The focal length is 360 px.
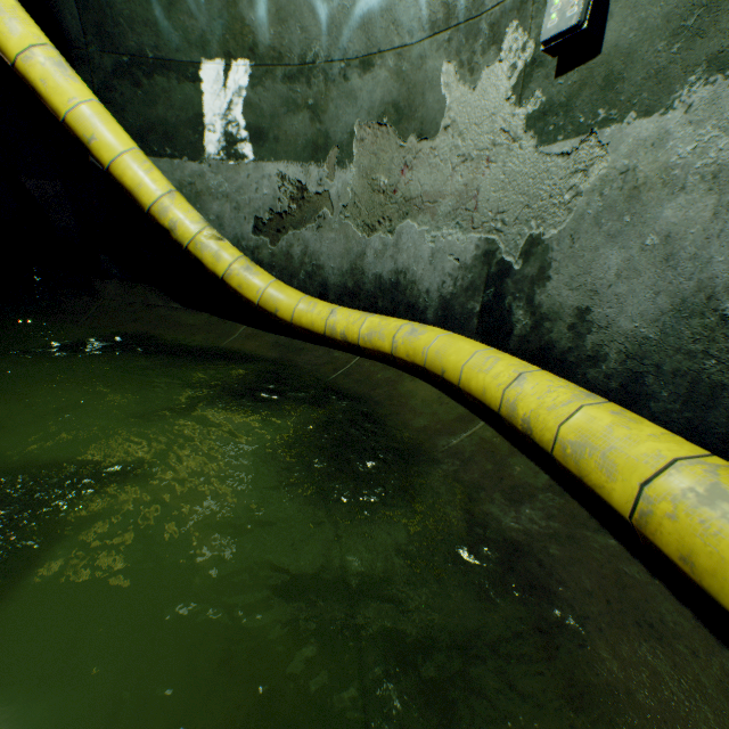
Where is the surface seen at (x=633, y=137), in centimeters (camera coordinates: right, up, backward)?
(143, 121, -194)

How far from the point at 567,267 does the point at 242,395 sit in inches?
105

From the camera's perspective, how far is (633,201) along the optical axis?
1940 mm

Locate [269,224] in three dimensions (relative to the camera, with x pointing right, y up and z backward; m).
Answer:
(-1.16, 1.71, -4.46)

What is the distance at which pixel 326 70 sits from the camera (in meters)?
3.71

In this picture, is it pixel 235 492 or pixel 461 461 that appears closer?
pixel 235 492

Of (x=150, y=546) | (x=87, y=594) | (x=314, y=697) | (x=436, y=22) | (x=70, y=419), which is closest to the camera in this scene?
(x=314, y=697)

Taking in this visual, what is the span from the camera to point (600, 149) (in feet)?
6.90

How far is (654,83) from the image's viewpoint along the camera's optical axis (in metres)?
1.84

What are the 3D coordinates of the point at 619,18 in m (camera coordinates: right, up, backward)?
(1.38, 1.87, -1.97)

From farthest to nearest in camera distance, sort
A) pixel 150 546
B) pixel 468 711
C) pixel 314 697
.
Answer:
pixel 150 546, pixel 314 697, pixel 468 711

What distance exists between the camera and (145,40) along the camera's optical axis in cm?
399

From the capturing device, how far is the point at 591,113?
2148mm

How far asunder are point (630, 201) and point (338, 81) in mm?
3148

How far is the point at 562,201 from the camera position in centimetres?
235

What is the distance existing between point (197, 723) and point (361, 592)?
63cm

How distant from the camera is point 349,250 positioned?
4121 millimetres

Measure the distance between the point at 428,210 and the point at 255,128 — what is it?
2.38 m

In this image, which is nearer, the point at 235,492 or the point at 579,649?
the point at 579,649

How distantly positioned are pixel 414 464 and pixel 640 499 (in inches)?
48.0

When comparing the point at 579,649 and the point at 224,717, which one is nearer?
the point at 224,717

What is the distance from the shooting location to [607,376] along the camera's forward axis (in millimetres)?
2053

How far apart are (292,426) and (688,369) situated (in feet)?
7.65
